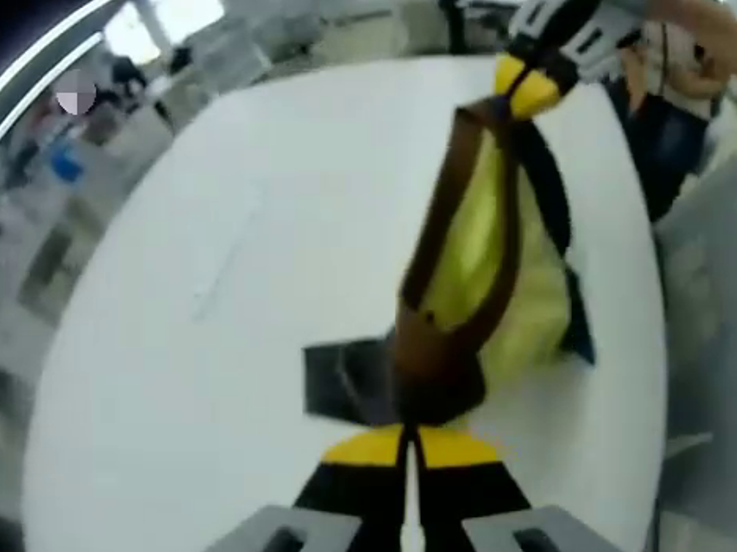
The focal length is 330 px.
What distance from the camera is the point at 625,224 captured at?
323mm

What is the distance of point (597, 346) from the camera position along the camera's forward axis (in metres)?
0.265

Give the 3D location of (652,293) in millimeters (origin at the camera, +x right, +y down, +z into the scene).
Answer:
(308, 16, 269)

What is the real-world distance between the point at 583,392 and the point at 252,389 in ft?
1.137

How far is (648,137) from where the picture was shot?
2.030 feet

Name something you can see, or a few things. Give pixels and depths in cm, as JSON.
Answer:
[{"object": "white table", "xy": [207, 266], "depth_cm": 48.9}, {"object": "garment", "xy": [482, 258], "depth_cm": 16.3}]

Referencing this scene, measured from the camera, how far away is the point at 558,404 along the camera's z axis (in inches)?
9.88

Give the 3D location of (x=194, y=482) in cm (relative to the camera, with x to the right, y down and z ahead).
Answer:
(-21.8, 24.0, 30.6)

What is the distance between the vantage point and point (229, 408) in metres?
0.348

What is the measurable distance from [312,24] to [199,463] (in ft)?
11.982

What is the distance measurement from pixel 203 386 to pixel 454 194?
0.375 m

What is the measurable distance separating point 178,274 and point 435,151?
0.461m

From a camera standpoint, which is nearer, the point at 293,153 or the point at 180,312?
the point at 180,312

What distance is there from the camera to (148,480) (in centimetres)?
32.0

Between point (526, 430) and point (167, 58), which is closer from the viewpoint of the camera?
point (526, 430)

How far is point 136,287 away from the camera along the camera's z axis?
534mm

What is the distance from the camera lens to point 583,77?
0.148 meters

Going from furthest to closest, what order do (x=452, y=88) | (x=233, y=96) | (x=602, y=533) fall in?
(x=233, y=96) > (x=452, y=88) > (x=602, y=533)
